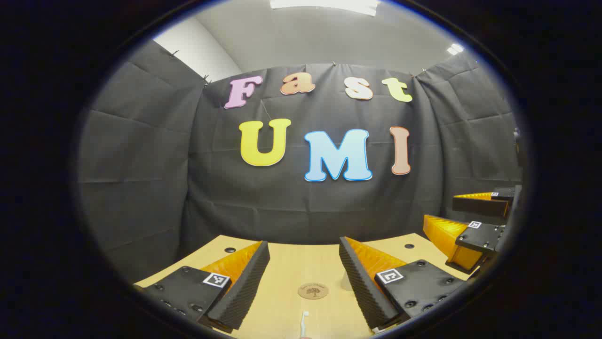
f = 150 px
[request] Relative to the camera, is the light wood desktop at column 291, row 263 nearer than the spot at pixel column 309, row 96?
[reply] yes
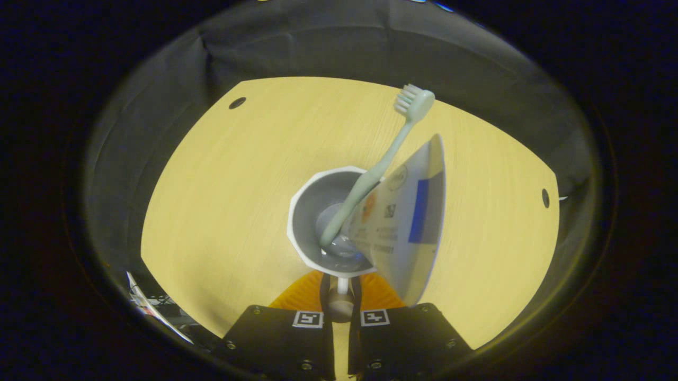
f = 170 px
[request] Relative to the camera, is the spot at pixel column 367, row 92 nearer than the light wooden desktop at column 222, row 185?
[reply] no
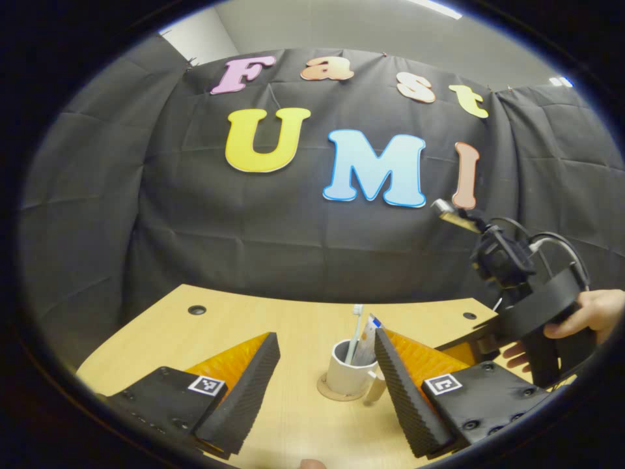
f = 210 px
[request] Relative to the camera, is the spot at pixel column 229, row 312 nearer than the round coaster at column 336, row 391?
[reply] no
